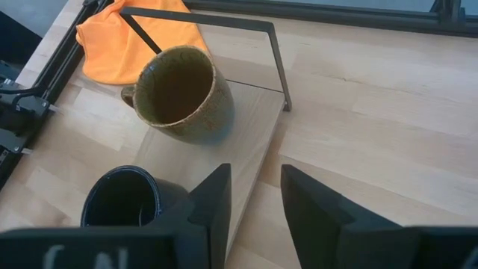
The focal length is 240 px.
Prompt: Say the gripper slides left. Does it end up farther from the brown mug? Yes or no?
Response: no

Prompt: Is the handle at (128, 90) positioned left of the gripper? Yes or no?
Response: yes

